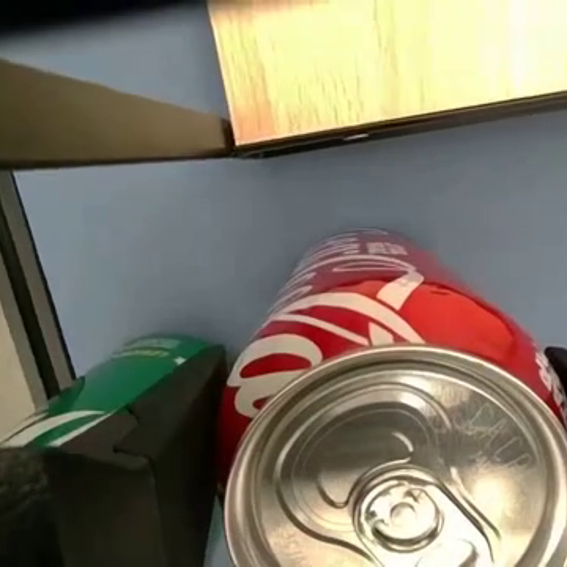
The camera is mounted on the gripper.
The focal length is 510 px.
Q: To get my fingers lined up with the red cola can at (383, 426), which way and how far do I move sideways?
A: Left by 0.5 cm.
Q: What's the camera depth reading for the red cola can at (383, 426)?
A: Roughly 7.3 cm.
